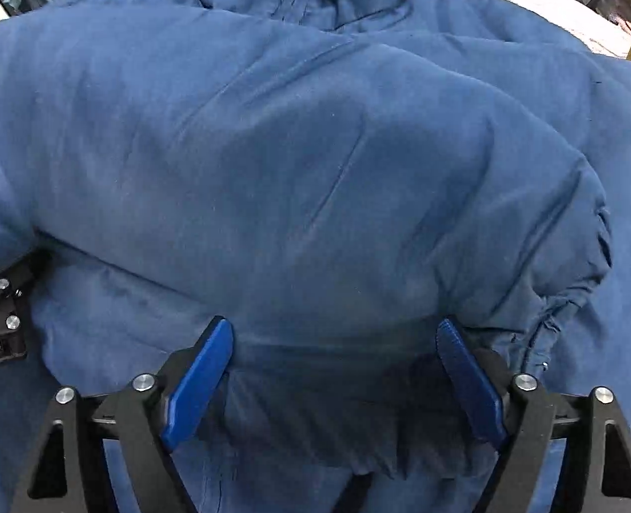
range to the spot at pixel (x=197, y=140) - 99 millimeters
camera depth of the spot at pixel (x=433, y=52) - 113 millimeters
straight-line distance the spot at pixel (x=197, y=140) to the spot at pixel (x=279, y=80) - 37 millimeters
viewer distance to the spot at pixel (x=117, y=207) - 107 millimeters
